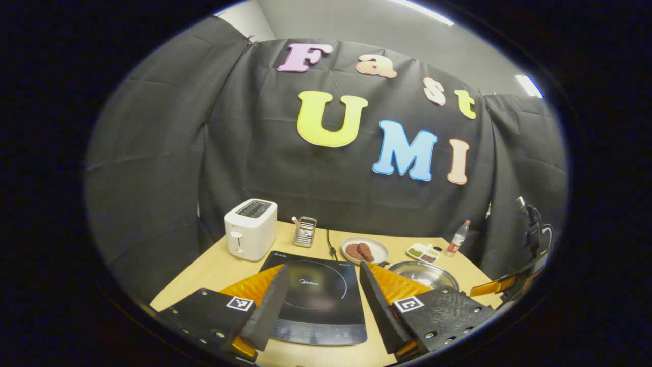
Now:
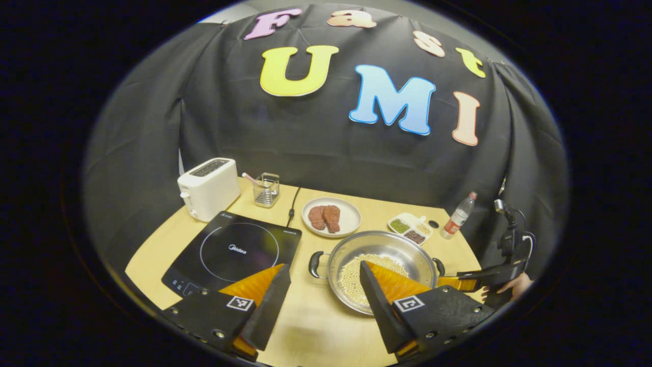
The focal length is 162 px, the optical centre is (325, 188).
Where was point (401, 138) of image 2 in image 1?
[410, 185]
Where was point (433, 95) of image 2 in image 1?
[435, 145]
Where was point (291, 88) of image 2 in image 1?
[326, 139]
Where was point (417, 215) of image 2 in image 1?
[425, 244]
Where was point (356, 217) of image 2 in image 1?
[383, 250]
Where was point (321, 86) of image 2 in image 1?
[353, 140]
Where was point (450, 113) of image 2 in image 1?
[446, 160]
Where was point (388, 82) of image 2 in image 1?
[403, 137]
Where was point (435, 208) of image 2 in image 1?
[435, 237]
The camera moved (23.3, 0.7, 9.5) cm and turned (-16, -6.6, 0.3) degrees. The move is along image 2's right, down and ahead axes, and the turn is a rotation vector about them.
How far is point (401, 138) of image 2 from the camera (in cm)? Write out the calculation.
Match in image 1: (410, 185)
Lens distortion: too large to triangulate
Depth by eye ≈ 64.3 cm
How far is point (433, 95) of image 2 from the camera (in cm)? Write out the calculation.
Match in image 1: (435, 145)
Lens distortion: too large to triangulate
Depth by eye ≈ 51.5 cm
